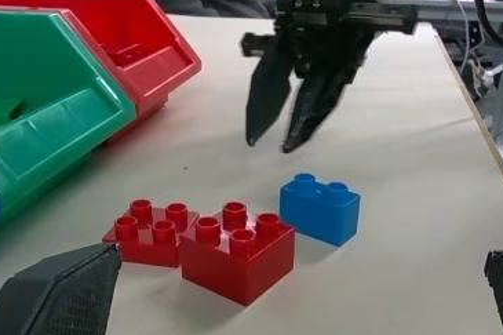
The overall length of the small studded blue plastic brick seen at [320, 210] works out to 3.7 centimeters.
